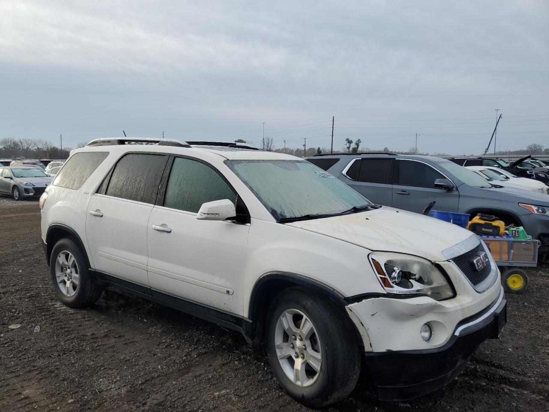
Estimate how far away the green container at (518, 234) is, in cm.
571.1
